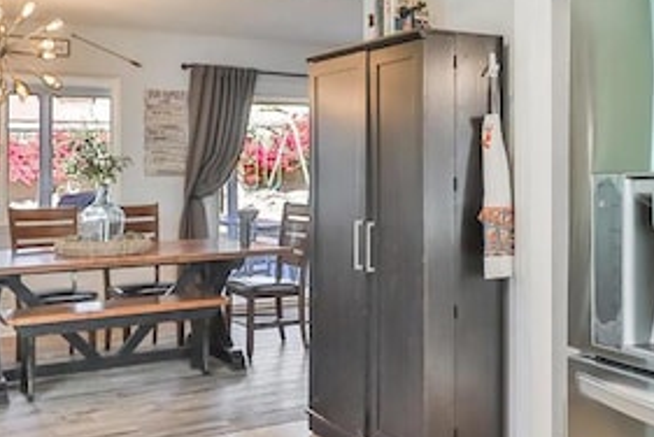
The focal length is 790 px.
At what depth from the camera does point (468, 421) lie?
341cm

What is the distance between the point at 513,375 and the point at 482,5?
1.63m

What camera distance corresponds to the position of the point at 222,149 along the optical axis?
7007 mm

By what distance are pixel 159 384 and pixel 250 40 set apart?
11.5 ft

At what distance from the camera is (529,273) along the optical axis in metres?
3.41

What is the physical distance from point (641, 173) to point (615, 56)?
0.28m

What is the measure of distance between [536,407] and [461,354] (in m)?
0.42

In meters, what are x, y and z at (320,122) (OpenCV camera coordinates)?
(-0.04, -0.47, 3.85)

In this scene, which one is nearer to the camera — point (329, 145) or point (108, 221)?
point (329, 145)

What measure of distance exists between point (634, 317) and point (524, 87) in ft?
5.61

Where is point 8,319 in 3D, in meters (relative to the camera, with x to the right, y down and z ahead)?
(-1.92, 0.61, 4.65)

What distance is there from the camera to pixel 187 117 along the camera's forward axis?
6.91 m

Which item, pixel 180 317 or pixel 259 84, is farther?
pixel 259 84

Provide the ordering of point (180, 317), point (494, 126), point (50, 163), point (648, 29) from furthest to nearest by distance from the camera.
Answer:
point (50, 163), point (180, 317), point (494, 126), point (648, 29)

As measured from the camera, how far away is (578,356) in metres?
1.96

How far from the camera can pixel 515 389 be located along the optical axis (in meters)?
3.47

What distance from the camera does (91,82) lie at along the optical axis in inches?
257

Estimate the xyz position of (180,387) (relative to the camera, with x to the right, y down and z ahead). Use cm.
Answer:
(-93, 106, 492)

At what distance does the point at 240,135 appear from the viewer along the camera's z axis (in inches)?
279

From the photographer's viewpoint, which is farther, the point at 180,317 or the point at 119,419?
the point at 180,317

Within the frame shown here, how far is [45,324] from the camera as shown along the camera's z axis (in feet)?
15.2

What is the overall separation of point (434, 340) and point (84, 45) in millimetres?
4396

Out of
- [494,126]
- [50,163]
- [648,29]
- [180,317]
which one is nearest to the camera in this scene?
[648,29]
